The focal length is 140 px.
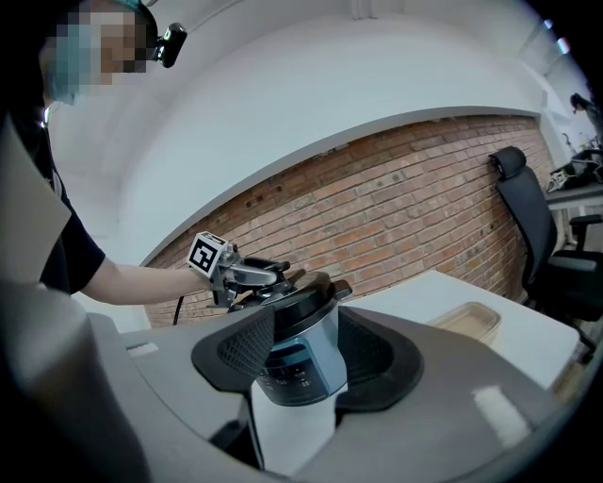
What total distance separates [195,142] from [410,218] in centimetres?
130.1

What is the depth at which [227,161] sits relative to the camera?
2.003 ft

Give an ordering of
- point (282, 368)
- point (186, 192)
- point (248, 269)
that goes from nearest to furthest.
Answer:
1. point (282, 368)
2. point (248, 269)
3. point (186, 192)

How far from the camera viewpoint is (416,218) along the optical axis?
1.746 ft

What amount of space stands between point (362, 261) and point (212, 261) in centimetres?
56.1

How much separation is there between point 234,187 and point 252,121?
14.28 inches

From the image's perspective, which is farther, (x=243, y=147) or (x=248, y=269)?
(x=243, y=147)

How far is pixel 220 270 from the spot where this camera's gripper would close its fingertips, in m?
0.210

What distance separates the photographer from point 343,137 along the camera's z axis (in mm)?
515

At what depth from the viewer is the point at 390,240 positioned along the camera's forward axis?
1.847ft

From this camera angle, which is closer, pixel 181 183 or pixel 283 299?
pixel 283 299

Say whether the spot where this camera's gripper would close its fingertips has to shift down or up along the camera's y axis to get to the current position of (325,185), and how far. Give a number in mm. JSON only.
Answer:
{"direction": "up", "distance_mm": 301}

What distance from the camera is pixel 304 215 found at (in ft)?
2.165

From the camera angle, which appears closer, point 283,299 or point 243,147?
point 283,299

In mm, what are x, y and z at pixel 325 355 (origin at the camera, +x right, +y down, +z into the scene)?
(37, 192, 195)

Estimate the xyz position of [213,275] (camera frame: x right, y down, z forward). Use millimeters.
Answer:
(-174, 73, 246)

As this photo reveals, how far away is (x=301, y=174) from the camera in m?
0.664

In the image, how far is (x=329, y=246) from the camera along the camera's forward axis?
0.631 metres

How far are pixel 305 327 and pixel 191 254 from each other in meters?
0.253

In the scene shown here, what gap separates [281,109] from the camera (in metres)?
0.539

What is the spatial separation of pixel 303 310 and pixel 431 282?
1.780ft

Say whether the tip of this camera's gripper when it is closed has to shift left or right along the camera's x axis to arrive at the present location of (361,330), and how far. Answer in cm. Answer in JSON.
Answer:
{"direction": "right", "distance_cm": 4.8}

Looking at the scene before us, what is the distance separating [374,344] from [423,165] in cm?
80.5

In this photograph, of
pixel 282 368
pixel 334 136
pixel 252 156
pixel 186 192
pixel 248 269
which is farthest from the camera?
pixel 186 192

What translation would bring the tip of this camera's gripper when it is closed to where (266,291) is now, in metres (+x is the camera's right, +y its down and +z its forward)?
(-0.066, 0.053, 0.162)

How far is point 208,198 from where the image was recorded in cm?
64.0

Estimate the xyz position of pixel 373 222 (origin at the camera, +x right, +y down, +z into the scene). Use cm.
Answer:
(31.0, -7.2, 58.3)
